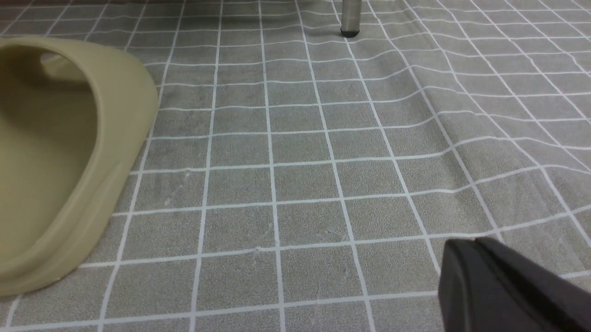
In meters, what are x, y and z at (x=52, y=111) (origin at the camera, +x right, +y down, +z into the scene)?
(-0.192, -0.045, 0.332)

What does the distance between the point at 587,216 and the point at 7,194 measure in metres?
0.396

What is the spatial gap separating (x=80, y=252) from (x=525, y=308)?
0.251m

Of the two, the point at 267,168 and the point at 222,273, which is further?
the point at 267,168

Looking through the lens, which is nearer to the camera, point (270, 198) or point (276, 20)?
point (270, 198)

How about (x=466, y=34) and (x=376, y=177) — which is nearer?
(x=376, y=177)

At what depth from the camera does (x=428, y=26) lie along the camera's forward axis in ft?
1.667

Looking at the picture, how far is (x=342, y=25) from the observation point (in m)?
0.480

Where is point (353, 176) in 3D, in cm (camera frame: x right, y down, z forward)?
(4.4, 0.6, 32.2)

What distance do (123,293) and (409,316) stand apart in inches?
6.58

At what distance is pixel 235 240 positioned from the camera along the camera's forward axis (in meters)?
0.277

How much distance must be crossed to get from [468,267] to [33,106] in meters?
0.339

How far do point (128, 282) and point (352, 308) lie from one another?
0.135 metres

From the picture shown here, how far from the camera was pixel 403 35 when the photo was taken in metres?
0.491

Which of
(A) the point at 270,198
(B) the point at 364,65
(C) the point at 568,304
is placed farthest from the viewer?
(B) the point at 364,65

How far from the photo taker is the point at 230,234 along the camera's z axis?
0.920 ft

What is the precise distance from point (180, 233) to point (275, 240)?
0.064 m

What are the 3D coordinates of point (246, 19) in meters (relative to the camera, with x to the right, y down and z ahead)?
(-0.060, -0.183, 0.513)

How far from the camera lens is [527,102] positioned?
15.71 inches

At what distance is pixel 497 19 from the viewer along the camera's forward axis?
0.528 meters

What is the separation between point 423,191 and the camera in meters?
0.313

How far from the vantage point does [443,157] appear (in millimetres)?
339

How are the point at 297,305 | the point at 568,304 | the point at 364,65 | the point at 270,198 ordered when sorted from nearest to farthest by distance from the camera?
the point at 568,304 → the point at 297,305 → the point at 270,198 → the point at 364,65
